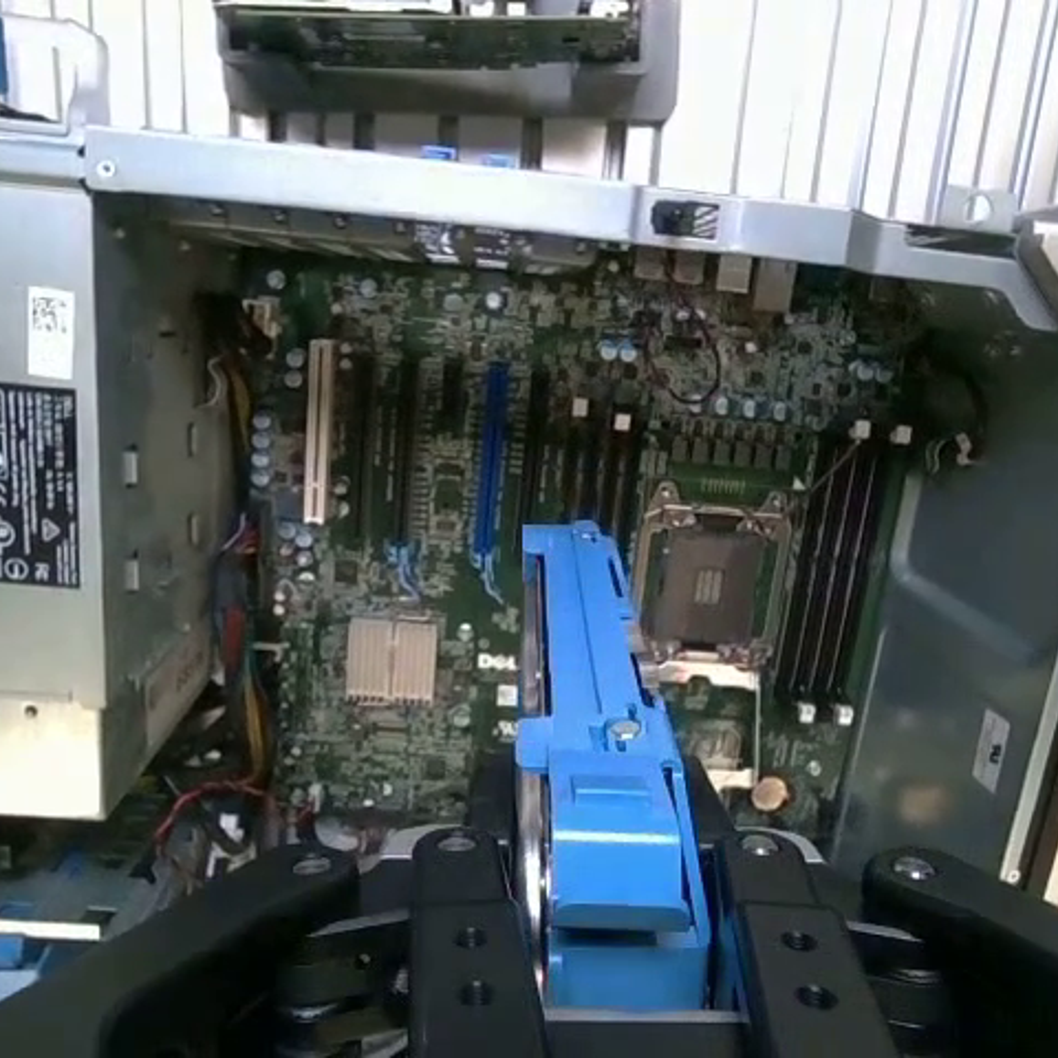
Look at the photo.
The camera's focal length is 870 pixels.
Measured across, the processor chip at x=706, y=600 comes to five centimetres.
